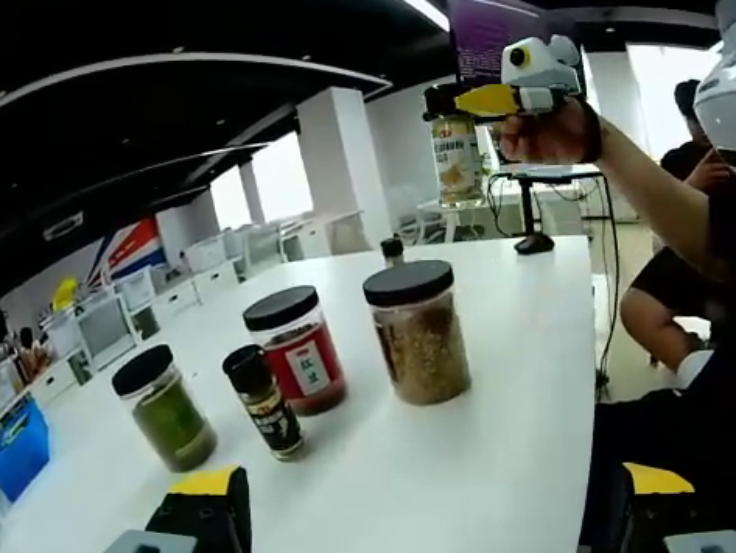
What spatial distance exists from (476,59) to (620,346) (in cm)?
150.4

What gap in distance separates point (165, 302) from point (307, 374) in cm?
229.3

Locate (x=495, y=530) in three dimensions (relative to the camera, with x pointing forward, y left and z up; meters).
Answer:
(0.150, -0.074, -0.160)

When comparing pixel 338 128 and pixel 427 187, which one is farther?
pixel 427 187

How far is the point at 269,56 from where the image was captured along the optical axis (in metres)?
2.783

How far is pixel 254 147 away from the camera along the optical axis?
5.554 metres

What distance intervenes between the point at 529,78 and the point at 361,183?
4.310m

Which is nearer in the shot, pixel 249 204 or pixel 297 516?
pixel 297 516

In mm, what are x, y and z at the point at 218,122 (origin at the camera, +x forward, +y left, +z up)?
(4154, 2300, 2296)

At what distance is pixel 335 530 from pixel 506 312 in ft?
1.188

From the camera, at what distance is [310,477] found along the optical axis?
0.245 meters

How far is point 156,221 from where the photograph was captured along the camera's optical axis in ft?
20.533

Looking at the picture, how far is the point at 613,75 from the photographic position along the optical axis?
2928 millimetres

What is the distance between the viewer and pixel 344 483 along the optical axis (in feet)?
0.751

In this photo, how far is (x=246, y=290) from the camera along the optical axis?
1096mm

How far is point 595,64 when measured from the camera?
3.031 metres

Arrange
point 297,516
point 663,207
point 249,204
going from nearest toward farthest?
point 297,516 → point 663,207 → point 249,204

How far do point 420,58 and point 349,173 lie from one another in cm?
201.1

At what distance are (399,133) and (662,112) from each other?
4093 mm

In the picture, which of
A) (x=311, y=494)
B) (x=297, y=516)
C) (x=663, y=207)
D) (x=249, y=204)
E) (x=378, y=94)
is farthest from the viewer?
(x=249, y=204)

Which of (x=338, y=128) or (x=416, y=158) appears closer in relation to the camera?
(x=338, y=128)

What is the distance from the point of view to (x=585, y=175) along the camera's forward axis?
0.738m

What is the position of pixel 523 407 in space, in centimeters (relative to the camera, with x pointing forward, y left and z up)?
(25.0, -13.5, -11.5)
